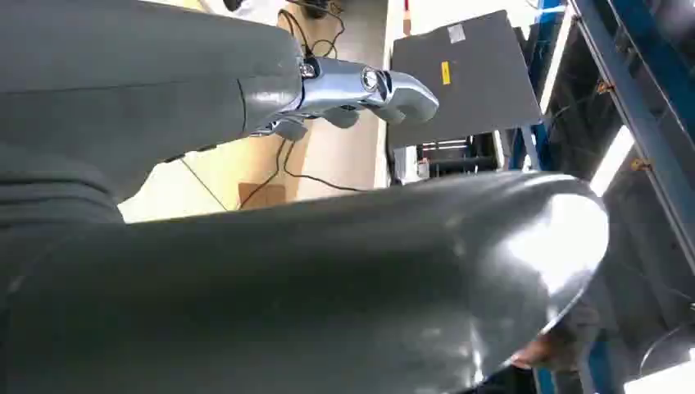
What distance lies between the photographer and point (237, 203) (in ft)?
1.970
